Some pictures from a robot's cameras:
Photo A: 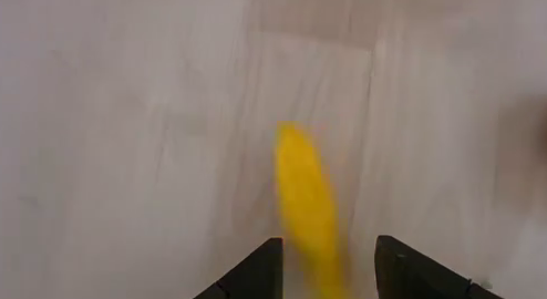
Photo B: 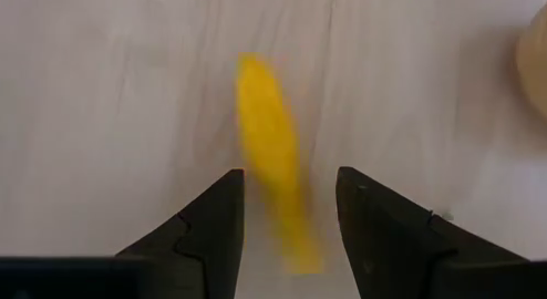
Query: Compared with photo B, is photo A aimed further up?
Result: yes
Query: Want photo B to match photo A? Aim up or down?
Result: up
